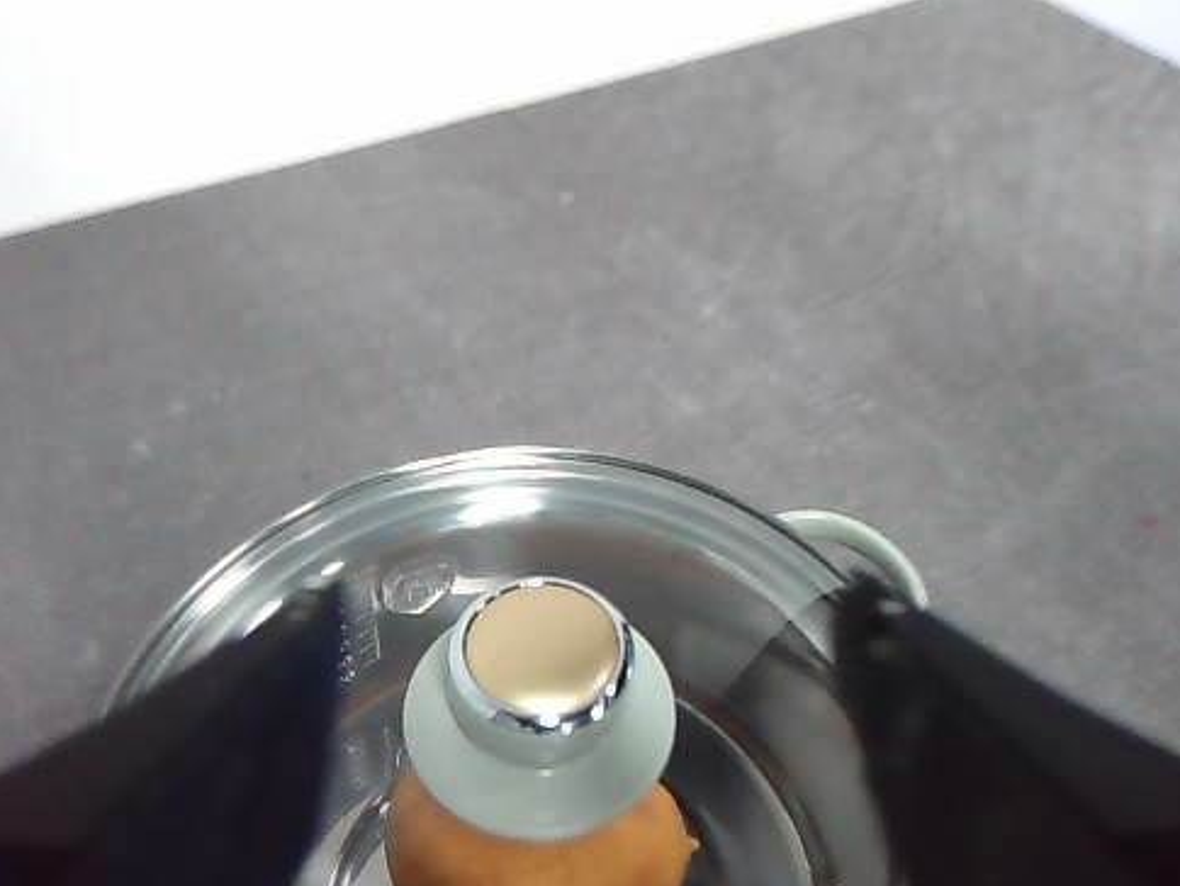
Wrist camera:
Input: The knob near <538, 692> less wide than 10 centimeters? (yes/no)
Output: Yes.
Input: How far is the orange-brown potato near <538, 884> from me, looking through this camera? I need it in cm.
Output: 30.0 centimeters.
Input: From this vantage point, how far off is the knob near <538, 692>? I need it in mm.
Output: 267 millimeters.
